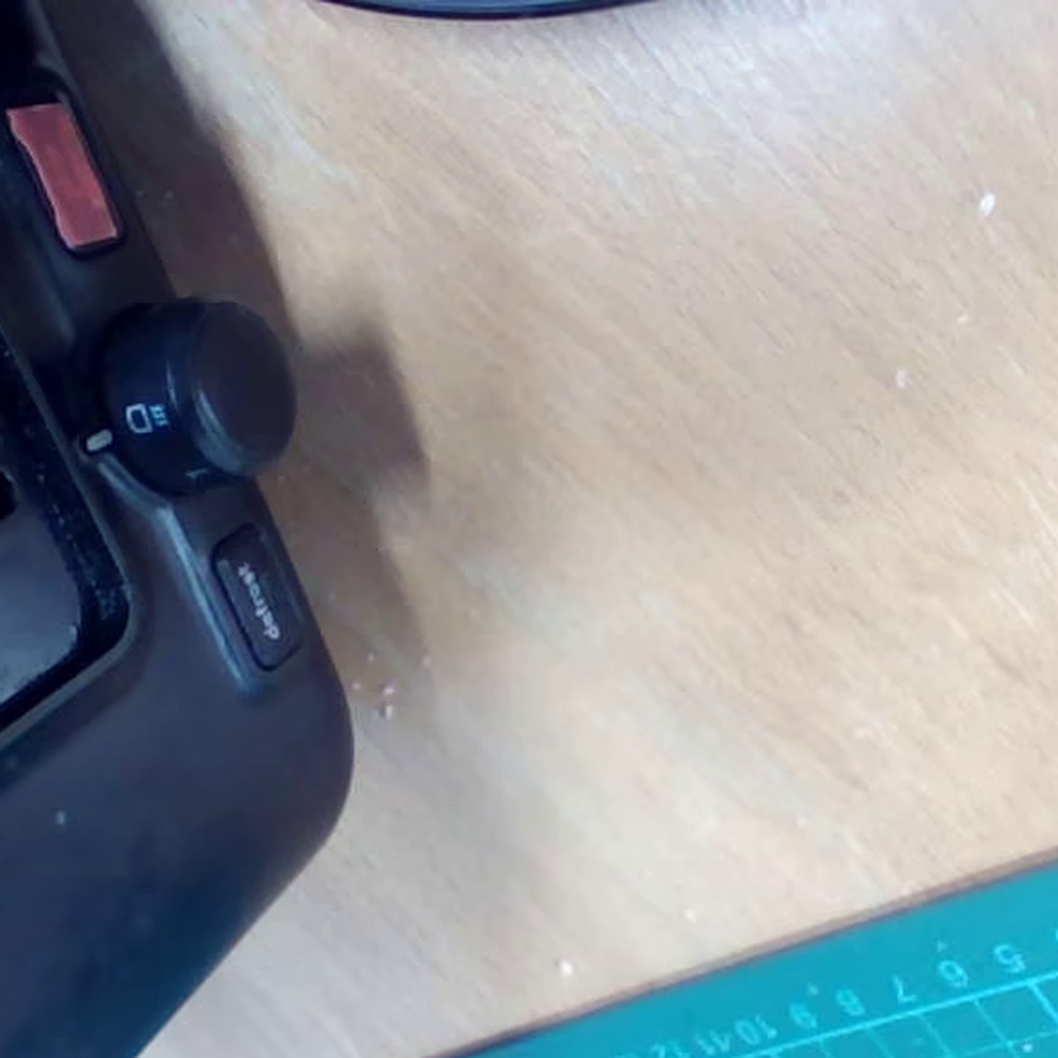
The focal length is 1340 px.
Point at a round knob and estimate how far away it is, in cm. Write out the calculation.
Pixel: (199, 366)
Edge pixels: (112, 414), (291, 371)
Apparent size = √((291 - 112)² + (414 - 371)²) = 184 px
True size ≈ 3.6 cm
Distance = focal length · true size / apparent size = 1340 · 3.6 / 184 = 26.2 cm
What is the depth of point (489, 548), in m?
0.321
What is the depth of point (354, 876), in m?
0.398
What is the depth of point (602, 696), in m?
0.326
